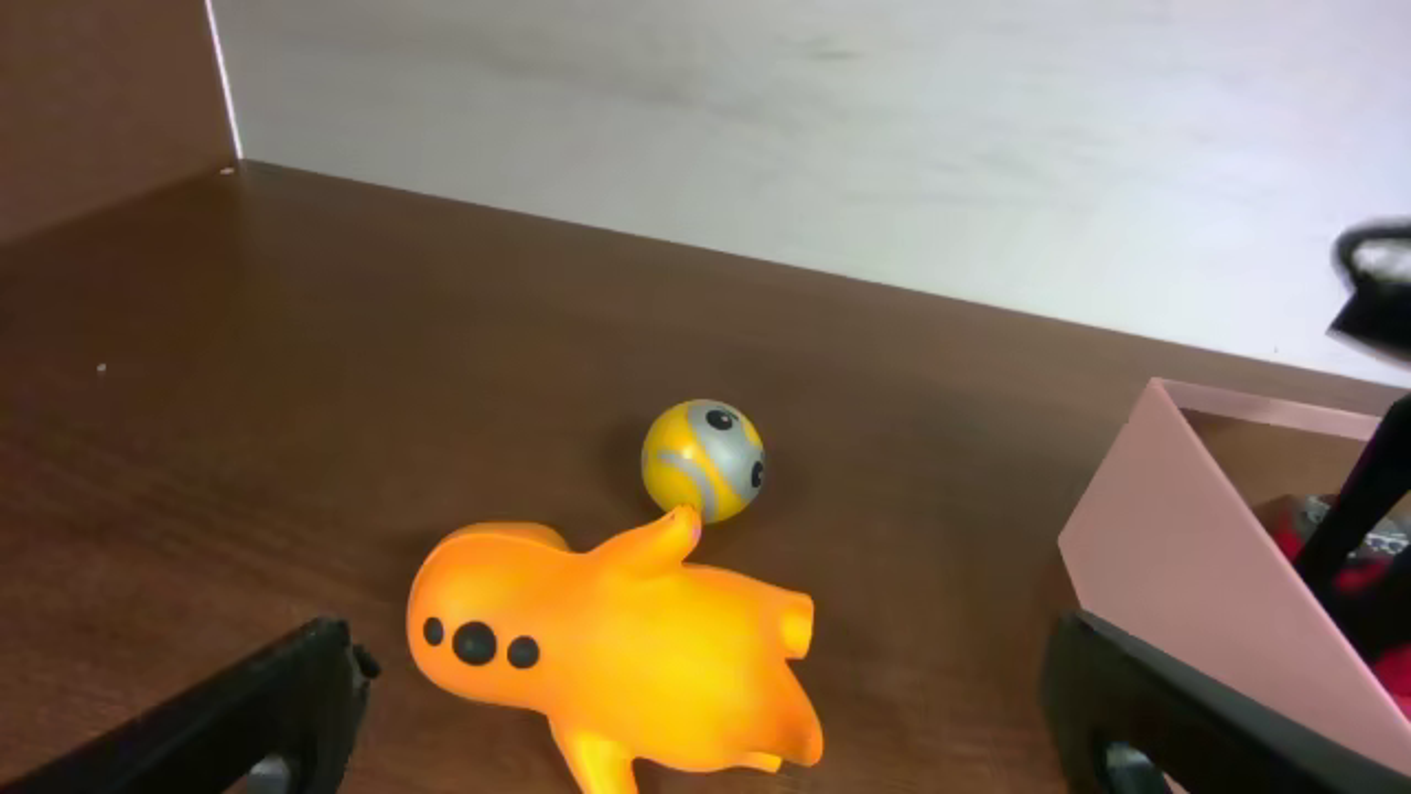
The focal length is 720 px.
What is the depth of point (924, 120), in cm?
53.4
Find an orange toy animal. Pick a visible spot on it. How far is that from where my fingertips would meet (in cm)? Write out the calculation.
Where the fingertips would meet: pixel (702, 652), depth ≈ 9.5 cm
Orange toy animal: pixel (625, 640), depth ≈ 21.4 cm
Forward = object depth - fingertip depth = 21.4 - 9.5 = 11.9 cm
Right of the fingertips ≈ -2.4 cm
Down from the fingertips ≈ 3.9 cm
Total distance = √(forward² + right² + down²) = √(11.9² + (-2.4)² + 3.9²) = 12.8 cm
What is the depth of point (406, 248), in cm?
54.6
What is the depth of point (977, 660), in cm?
29.7
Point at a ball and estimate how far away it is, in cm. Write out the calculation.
Position in the image: (702, 451)
Edge pixels: (642, 460), (763, 460)
Span in the image = 763 - 642 = 121 px
Real span ≈ 5.4 cm
Distance from the camera = focal length · real span / span in the image = 720 · 5.4 / 121 = 32.1 cm
